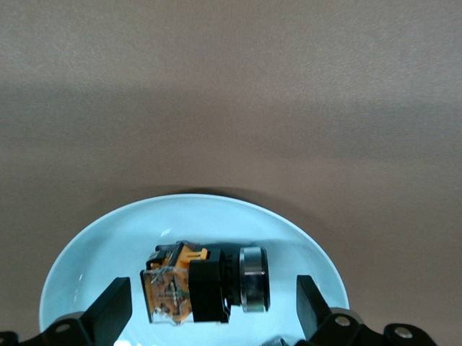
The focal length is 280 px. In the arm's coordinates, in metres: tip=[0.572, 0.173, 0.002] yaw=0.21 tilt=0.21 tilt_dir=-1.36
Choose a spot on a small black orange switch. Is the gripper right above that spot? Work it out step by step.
Small black orange switch: pixel (205, 283)
Where the gripper would land: (215, 281)
Gap right in the picture ≈ -0.005 m
Gap up in the picture ≈ 0.011 m
Picture right, in the arm's axes = (cos(yaw), sin(yaw)) = (cos(0.21), sin(0.21)) = (0.978, 0.208)
Picture up, in the arm's axes = (-sin(yaw), cos(yaw)) = (-0.208, 0.978)
Move = gap right · picture right + gap up · picture up = -0.005 · (0.978, 0.208) + 0.011 · (-0.208, 0.978) = (-0.007, 0.010) m
New position = tip + move = (0.572, 0.173) + (-0.007, 0.010) = (0.565, 0.183) m
Distance to move = √((-0.007)² + 0.010²) = 0.012 m
Lined up (within 0.02 m)? 0.012 < 0.02, so yes
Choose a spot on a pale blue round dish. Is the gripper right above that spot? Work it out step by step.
Pale blue round dish: pixel (79, 266)
Where the gripper would land: (215, 281)
Gap right in the picture ≈ -0.083 m
Gap up in the picture ≈ 0.007 m
Picture right, in the arm's axes = (cos(yaw), sin(yaw)) = (cos(0.21), sin(0.21)) = (0.978, 0.208)
Picture up, in the arm's axes = (-sin(yaw), cos(yaw)) = (-0.208, 0.978)
Move = gap right · picture right + gap up · picture up = -0.083 · (0.978, 0.208) + 0.007 · (-0.208, 0.978) = (-0.083, -0.010) m
New position = tip + move = (0.572, 0.173) + (-0.083, -0.010) = (0.489, 0.163) m
Distance to move = √((-0.083)² + (-0.010)²) = 0.084 m
Lined up (within 0.02 m)? 0.084 ≥ 0.02, so no
